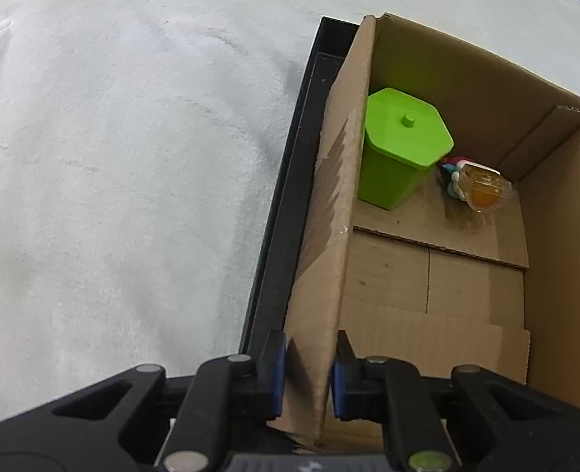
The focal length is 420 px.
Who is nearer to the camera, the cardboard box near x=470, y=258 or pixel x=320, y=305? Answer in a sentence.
In this photo, of the cardboard box near x=470, y=258 and pixel x=320, y=305, the one closer to the camera is pixel x=320, y=305.
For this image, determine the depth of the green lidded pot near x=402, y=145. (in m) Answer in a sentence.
Looking through the camera, the green lidded pot near x=402, y=145 is about 0.205 metres away.
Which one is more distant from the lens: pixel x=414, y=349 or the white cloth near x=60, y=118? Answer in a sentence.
Of the pair pixel x=414, y=349 and the white cloth near x=60, y=118, the one farther out is the white cloth near x=60, y=118.
